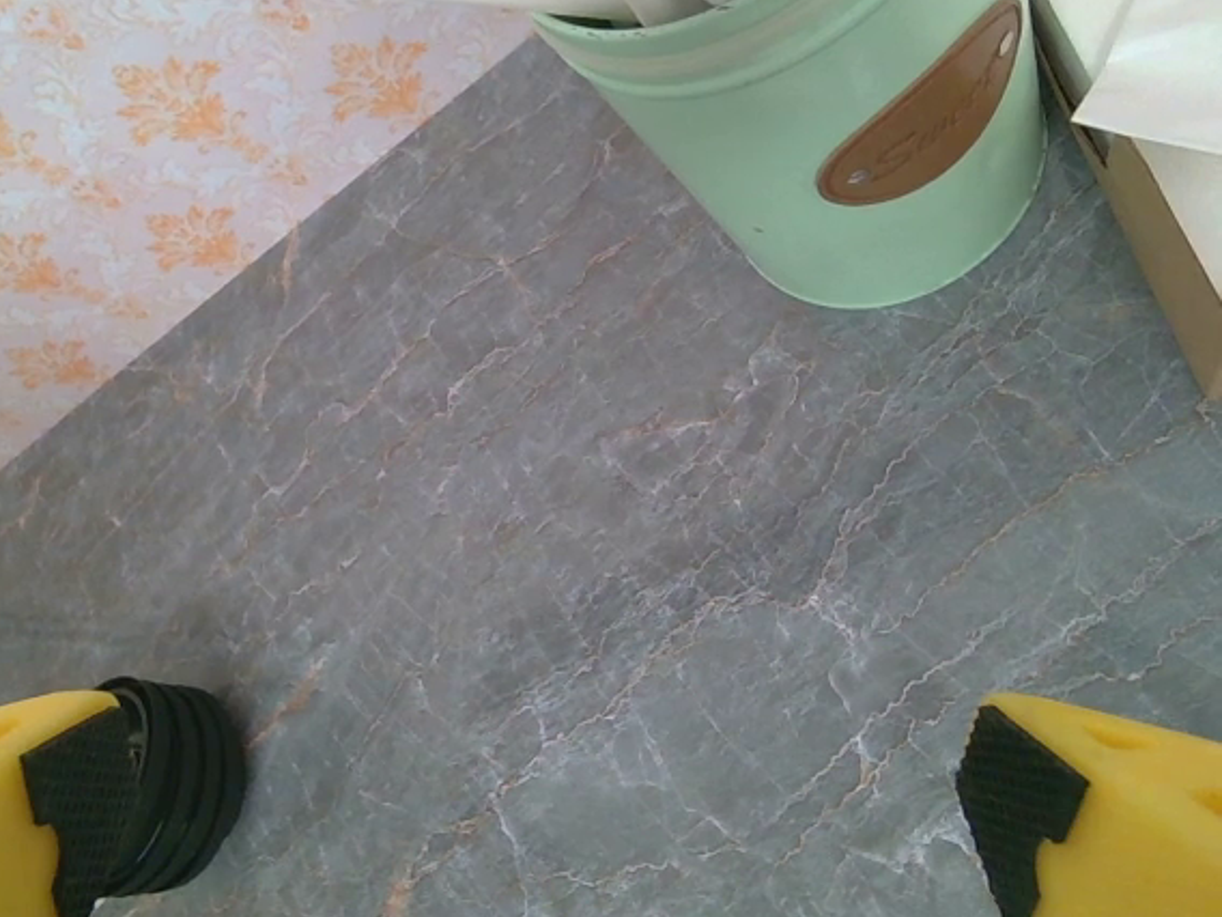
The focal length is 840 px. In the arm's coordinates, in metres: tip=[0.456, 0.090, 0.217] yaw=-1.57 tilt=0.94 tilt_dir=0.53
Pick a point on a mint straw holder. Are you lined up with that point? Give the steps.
Mint straw holder: at (857, 145)
Going straight down, the gripper lands at: (925, 700)
Error right in the image ≈ 0.021 m (measured parallel to the ground, though from here the point appears left of the landing spot)
Error up in the image ≈ 0.127 m
Image right, in the arm's axes = (cos(yaw), sin(yaw)) = (cos(-1.57), sin(-1.57)) = (0.001, -1.000)
Image up, in the arm's axes = (-sin(yaw), cos(yaw)) = (1.000, 0.001)
Move = error right × image right + error up × image up = 0.021 × (0.001, -1.000) + 0.127 × (1.000, 0.001) = (0.127, -0.021) m
Target = tip + move = (0.456, 0.090) + (0.127, -0.021) = (0.583, 0.069) m
Distance to move = √(0.127² + (-0.021)²) = 0.129 m
Lined up (within 0.02 m)? 0.129 ≥ 0.02, so no
